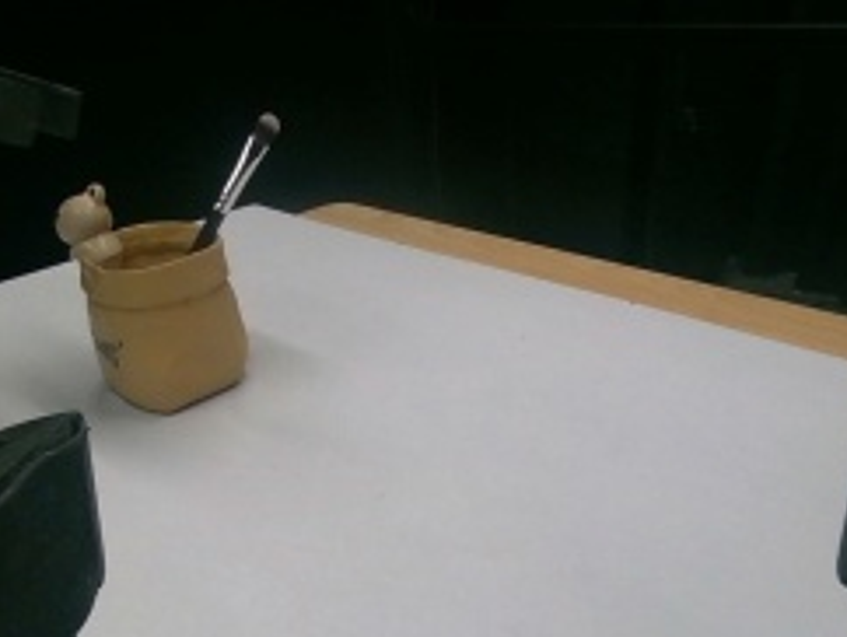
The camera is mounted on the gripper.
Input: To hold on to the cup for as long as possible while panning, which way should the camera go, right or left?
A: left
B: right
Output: A
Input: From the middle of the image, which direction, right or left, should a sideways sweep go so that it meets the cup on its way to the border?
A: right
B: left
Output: B
